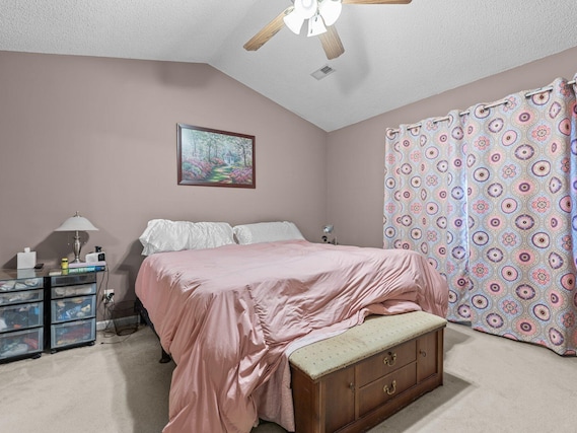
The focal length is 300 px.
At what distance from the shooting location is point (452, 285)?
9.85ft

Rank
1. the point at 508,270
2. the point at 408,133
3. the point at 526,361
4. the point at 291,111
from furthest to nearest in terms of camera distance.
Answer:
1. the point at 291,111
2. the point at 408,133
3. the point at 508,270
4. the point at 526,361

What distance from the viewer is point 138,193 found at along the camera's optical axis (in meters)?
3.04

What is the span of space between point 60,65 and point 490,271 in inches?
172

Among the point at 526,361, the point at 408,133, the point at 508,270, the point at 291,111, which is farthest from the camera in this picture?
the point at 291,111

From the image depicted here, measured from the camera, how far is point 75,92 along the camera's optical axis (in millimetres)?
2742

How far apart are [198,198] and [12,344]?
1.97m

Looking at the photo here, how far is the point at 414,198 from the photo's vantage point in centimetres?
337

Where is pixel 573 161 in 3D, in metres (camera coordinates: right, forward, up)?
(2.19, 2.31, 0.42)

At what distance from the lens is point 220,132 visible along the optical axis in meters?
3.54

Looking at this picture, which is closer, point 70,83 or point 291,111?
point 70,83

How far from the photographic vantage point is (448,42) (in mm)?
2551

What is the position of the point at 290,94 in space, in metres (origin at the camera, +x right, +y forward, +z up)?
(0.02, 3.79, 1.56)

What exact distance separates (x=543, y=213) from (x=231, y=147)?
3.12 meters

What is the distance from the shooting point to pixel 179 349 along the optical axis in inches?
56.1

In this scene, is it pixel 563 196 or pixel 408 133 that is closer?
pixel 563 196

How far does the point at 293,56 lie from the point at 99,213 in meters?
2.50

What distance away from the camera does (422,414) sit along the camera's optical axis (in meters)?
1.63

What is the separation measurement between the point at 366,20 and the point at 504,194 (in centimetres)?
193

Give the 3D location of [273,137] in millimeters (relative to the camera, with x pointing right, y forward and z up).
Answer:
(-209, 4005, 1070)

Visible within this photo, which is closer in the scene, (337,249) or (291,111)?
(337,249)

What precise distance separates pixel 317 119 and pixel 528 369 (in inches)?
138

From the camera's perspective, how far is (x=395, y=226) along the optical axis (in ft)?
11.6
